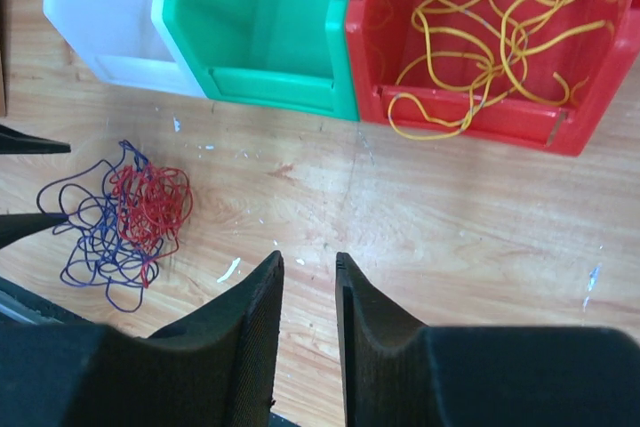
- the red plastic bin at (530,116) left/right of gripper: right
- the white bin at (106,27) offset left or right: 0.176 m to the left
